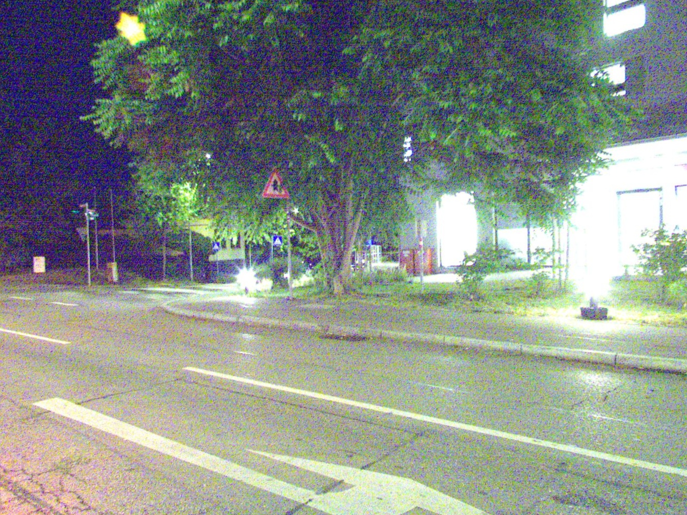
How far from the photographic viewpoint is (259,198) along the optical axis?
45.7ft

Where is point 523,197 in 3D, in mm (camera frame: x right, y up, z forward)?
(3696, 1206, 10920)

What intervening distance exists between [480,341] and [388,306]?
3591 millimetres

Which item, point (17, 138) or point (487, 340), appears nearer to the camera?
point (487, 340)

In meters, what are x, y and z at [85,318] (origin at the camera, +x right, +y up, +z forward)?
(-6.03, -1.39, 11.50)

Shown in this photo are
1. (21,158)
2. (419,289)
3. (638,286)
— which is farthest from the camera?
(21,158)

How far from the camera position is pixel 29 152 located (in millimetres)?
27596

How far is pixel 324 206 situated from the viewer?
13.3 m

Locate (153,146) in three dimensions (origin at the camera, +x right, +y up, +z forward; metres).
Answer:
(-4.24, 2.42, 11.08)

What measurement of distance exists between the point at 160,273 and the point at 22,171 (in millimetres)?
11259

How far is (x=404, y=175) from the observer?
1089 centimetres

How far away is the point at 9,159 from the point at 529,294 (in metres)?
32.2

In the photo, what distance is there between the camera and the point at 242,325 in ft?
33.3

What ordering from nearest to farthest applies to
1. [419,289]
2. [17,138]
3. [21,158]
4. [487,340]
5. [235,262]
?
[487,340] < [419,289] < [21,158] < [17,138] < [235,262]

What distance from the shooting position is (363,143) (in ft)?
34.1

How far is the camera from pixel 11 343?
316 inches

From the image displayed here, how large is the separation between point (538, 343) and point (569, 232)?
631cm

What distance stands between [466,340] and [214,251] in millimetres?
32471

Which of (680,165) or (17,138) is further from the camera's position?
(17,138)

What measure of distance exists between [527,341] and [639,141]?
39.8ft

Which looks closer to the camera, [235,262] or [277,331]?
[277,331]

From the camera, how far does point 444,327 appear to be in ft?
28.1

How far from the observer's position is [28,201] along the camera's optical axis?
2786 centimetres
